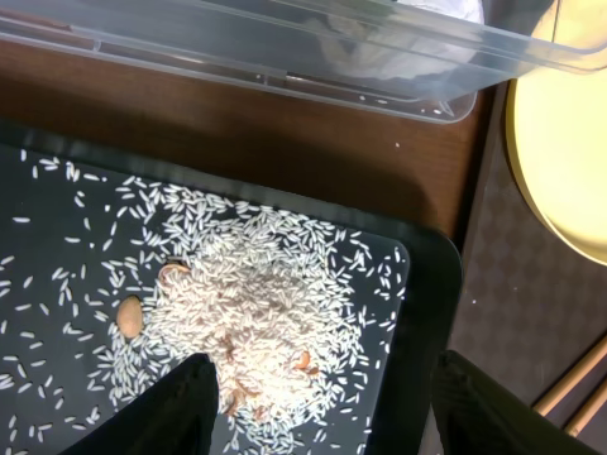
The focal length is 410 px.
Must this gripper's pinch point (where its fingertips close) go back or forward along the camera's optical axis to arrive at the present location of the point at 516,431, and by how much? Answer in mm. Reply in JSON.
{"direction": "back", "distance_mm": 37}

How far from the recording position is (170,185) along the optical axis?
0.697 feet

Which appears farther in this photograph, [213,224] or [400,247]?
[400,247]

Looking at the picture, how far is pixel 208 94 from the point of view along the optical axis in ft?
0.702

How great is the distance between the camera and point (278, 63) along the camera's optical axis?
205mm

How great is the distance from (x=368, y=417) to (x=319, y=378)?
42mm

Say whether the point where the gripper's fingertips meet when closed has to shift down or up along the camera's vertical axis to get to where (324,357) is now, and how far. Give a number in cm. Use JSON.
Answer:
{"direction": "down", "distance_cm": 4.0}

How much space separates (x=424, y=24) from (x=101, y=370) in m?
0.214

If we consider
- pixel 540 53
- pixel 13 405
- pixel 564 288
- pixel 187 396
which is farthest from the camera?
pixel 564 288

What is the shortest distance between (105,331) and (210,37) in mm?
152

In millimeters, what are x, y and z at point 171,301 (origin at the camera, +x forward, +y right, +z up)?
(214, -68, -38)

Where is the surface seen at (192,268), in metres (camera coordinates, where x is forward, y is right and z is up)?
(0.216, -0.057, -0.021)

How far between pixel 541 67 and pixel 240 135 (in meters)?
0.141

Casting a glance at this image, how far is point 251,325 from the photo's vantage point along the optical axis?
0.724 ft

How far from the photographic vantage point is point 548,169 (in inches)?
9.83

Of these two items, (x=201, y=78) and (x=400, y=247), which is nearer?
(x=201, y=78)

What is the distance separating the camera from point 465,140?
9.61 inches

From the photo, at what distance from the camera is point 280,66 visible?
209 mm

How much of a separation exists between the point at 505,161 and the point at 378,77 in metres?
0.101

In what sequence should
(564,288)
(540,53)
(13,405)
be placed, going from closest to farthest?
(540,53) < (13,405) < (564,288)

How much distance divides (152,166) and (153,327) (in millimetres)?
83

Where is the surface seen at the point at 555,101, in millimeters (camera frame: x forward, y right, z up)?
(248, 157, 78)

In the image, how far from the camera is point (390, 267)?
0.239 meters

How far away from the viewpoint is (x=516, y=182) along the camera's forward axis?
0.250 meters

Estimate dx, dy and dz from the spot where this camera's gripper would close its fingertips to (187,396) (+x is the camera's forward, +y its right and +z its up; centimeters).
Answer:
(-0.5, -2.8, -0.3)

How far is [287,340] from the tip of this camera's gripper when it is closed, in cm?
13.4

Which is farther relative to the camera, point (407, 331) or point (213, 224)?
point (407, 331)
